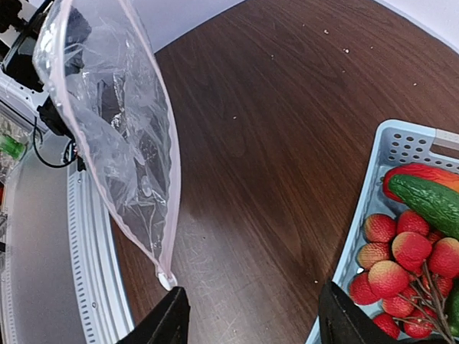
distance camera the green cucumber at column 448, row 210
Round it.
about 19 centimetres
sideways move needed to align with the green cucumber at column 448, row 210? Round it.
19 centimetres to the right
